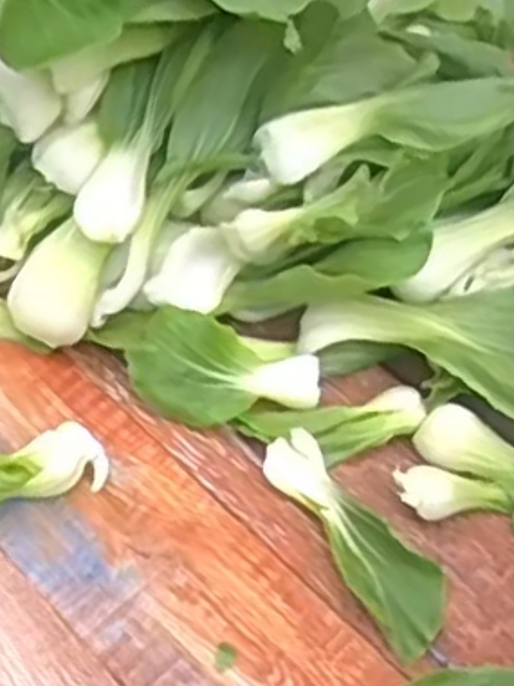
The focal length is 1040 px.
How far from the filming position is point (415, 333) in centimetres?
42.6

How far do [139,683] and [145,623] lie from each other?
0.074ft

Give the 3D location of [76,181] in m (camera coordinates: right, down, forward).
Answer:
(-0.073, -0.064, 0.418)

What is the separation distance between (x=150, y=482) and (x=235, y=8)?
6.98 inches

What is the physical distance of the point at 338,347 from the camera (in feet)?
1.42

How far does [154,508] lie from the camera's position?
39.2cm

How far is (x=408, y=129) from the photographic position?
41.5cm

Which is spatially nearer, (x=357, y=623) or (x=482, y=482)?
(x=357, y=623)

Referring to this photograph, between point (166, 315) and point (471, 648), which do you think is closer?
point (471, 648)

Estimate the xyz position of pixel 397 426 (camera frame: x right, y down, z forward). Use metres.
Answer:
(0.056, 0.034, 0.417)

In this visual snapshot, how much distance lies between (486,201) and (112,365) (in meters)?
0.18

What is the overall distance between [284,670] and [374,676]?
0.03 m

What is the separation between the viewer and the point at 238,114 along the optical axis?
429 millimetres

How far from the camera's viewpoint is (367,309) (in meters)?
0.43

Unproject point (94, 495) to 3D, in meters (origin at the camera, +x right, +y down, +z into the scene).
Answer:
(-0.062, 0.059, 0.391)

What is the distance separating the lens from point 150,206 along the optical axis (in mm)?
410

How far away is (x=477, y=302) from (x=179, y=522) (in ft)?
0.51

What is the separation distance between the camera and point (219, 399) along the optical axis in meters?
0.42

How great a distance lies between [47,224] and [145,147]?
2.11 inches

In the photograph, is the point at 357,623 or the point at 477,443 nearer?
the point at 357,623

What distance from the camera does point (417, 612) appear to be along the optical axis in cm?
36.6
